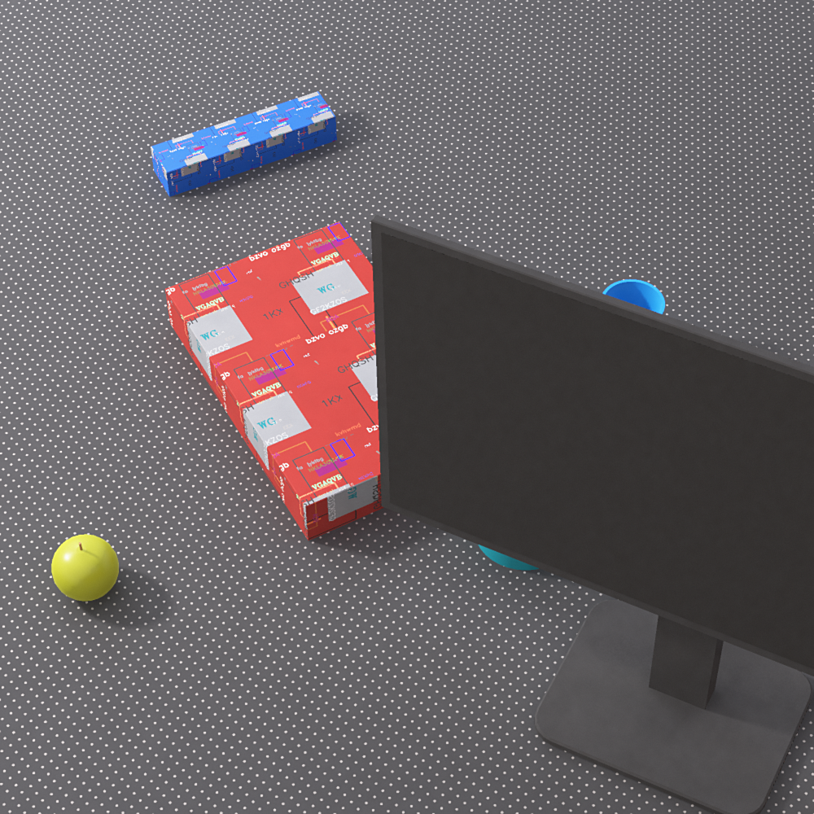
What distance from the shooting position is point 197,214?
2346 mm

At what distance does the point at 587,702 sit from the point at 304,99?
0.84 m

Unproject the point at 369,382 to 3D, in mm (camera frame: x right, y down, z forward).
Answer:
(-38, -25, 2111)

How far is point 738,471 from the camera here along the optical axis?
163.4cm

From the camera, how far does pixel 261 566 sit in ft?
6.67

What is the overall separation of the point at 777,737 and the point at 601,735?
0.16m

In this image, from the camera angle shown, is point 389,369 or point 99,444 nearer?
point 389,369

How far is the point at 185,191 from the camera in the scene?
2.37 metres

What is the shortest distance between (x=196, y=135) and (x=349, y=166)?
0.577 ft

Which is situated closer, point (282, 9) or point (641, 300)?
point (641, 300)

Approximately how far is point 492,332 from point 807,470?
0.869 feet

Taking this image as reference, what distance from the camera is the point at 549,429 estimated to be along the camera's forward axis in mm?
1707

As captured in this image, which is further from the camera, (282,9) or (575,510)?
(282,9)

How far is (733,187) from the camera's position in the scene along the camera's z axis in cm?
236.1

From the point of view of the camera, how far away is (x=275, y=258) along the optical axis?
7.297 ft

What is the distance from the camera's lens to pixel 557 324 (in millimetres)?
1609

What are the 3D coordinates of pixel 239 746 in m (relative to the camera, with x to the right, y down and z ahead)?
(-0.151, 0.307, 1.906)

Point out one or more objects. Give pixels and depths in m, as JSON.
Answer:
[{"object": "box", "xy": [243, 143], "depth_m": 2.363}]
